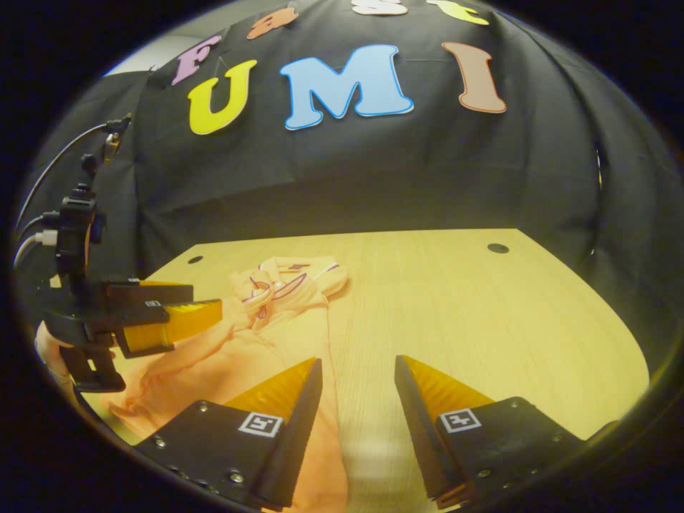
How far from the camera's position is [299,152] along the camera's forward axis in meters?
0.57

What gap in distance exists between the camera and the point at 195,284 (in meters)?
0.47

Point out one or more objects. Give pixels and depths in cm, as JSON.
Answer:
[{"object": "wooden table", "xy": [469, 307], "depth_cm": 29.0}]

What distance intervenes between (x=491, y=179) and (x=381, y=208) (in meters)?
0.32

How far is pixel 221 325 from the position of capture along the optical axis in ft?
0.97

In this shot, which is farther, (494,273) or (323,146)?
(323,146)

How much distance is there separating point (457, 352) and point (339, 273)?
22.1cm

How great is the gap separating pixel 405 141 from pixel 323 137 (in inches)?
8.52

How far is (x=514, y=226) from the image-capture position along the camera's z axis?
523 millimetres

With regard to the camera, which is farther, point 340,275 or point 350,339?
point 340,275

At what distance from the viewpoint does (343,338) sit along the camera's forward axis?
0.925 feet

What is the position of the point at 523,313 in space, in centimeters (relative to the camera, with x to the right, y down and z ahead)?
(26.4, 9.4, 24.6)

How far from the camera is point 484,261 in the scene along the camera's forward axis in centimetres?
39.3

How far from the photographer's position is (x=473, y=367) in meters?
0.20

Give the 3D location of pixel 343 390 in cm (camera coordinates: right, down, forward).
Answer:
(-0.1, 16.2, 20.5)

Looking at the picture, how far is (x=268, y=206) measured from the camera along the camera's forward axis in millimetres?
661

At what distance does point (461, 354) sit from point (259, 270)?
1.377 feet

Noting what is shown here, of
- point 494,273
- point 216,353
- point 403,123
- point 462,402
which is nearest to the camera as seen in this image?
point 462,402
